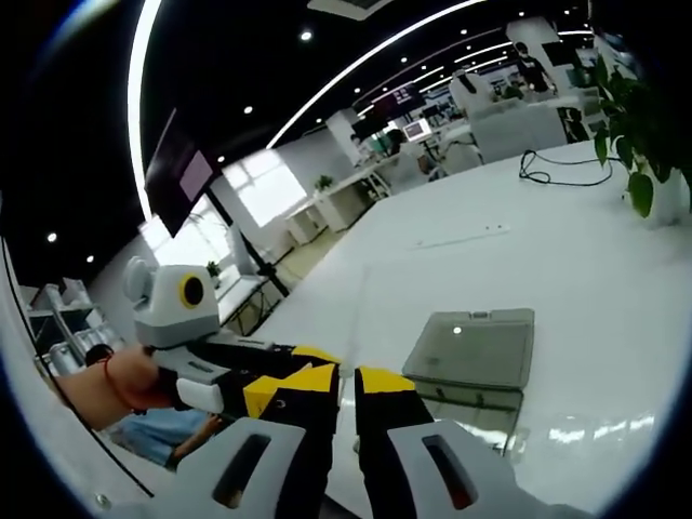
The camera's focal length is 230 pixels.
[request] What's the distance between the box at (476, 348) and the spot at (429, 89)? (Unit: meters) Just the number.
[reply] 7.07
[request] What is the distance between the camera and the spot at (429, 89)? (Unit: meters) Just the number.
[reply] 4.72
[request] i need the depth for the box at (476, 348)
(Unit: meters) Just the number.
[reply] 0.25
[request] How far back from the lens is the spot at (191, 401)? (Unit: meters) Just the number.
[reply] 0.10
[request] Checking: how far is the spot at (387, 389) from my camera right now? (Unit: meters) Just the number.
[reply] 0.08
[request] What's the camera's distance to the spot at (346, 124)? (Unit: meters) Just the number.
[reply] 5.15
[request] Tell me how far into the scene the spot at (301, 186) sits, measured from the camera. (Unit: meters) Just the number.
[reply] 5.64
